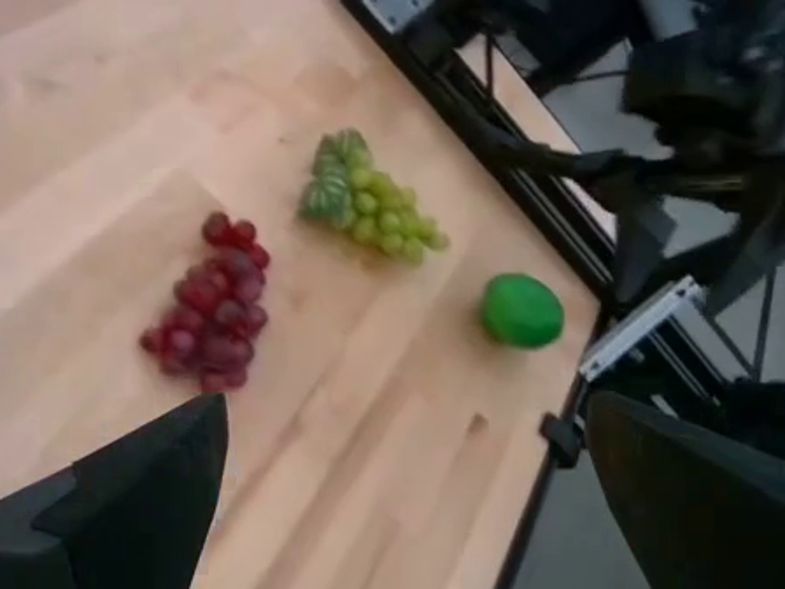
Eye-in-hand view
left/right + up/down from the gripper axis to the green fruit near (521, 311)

Right by 14.2 cm, down by 11.3 cm.

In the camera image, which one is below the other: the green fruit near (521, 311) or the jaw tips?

The jaw tips.

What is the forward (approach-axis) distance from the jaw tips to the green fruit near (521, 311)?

Approximately 39.5 cm.

